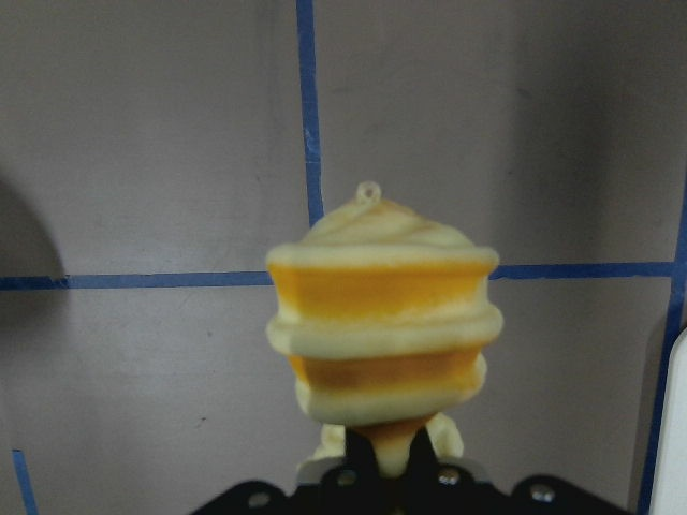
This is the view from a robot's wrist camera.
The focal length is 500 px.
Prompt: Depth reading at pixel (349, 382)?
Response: roughly 11.1cm

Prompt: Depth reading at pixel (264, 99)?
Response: roughly 31.0cm

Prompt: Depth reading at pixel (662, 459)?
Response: roughly 36.4cm

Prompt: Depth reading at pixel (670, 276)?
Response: roughly 32.9cm

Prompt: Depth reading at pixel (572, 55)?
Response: roughly 29.6cm

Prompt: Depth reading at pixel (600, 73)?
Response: roughly 29.8cm

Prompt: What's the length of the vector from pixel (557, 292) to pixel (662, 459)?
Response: roughly 15.7cm

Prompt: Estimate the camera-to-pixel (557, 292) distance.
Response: roughly 33.6cm

